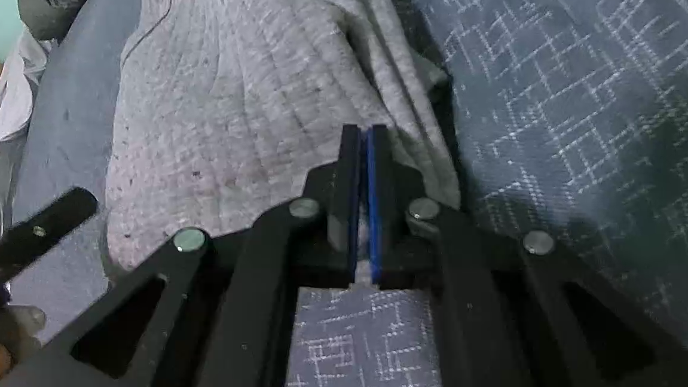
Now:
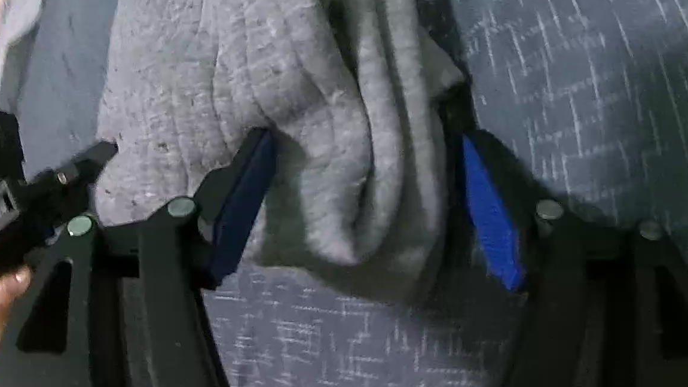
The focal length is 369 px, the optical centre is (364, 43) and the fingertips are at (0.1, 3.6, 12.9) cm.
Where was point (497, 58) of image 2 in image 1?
[470, 54]
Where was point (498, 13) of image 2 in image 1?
[464, 21]
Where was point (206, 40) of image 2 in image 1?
[228, 83]
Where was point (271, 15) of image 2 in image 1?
[301, 46]
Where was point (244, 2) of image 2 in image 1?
[270, 42]
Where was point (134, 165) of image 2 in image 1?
[161, 200]
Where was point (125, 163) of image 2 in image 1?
[147, 201]
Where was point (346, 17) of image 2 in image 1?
[354, 41]
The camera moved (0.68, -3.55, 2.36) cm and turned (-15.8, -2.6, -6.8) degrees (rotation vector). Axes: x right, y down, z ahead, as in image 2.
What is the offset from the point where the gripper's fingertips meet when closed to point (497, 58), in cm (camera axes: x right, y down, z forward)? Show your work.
In image 1: (470, 54)
Lens distortion: small
Corrected for the turn = (470, 54) rotated by (15.8, 2.6, 6.8) degrees = (496, -36)
Disparity in y = -36 - 58 = -94 px
Pixels from centre = -36 - 43 = -79 px
Depth = (focal length · move down - pixels from centre · move ahead) / disparity = (369 · (-3.55) - (-79) · 2.36) / (-94) = (-1309.95 - (-186.44)) / (-94) = -1123.51 / (-94) = 12.0 cm
Right of the camera ≈ 4.5 cm
Down from the camera ≈ 0.5 cm
From the fingertips = (right, down, depth) - fingertips = (4.5, 0.5, 12.0) - (0.1, 3.6, 12.9) = (4.4, -3.1, -0.9) cm
Between the fingers? no
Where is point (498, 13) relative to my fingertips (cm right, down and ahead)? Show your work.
In image 1: (464, 21)
Lens distortion: small
Corrected for the turn = (464, 21) rotated by (15.8, 2.6, 6.8) degrees = (496, -72)
Disparity in y = -72 - 13 = -85 px
Pixels from centre = -72 - 43 = -115 px
Depth = (focal length · move down - pixels from centre · move ahead) / disparity = (369 · (-3.55) - (-115) · 2.36) / (-85) = (-1309.95 - (-271.4)) / (-85) = -1038.55 / (-85) = 12.2 cm
Right of the camera ≈ 4.6 cm
Down from the camera ≈ -1.0 cm
From the fingertips = (right, down, depth) - fingertips = (4.6, -1.0, 12.2) - (0.1, 3.6, 12.9) = (4.5, -4.6, -0.7) cm
Between the fingers? no
